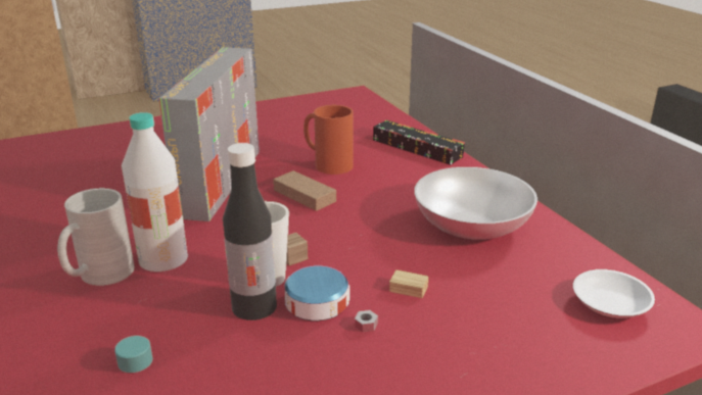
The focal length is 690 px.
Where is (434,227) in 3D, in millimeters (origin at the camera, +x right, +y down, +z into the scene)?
(136, 48, 1109)

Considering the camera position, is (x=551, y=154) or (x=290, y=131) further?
(x=290, y=131)

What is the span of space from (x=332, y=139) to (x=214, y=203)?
0.249 m

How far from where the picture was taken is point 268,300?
0.892 metres

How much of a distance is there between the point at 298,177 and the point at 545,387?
59.6 centimetres

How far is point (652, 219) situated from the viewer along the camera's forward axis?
114.2 cm

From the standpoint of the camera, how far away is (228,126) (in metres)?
1.181

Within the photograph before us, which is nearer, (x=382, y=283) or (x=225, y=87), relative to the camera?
(x=382, y=283)

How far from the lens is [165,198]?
952mm

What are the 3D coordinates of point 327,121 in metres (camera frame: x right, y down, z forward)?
(-0.042, -0.135, 1.235)

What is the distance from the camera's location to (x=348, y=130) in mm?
1255

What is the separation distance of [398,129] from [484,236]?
42.7 centimetres

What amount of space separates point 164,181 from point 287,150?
461 mm

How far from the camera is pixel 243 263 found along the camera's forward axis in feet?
2.804

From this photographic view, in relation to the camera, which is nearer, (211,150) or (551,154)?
(211,150)

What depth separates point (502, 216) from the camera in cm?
112.5

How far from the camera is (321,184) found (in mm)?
1194

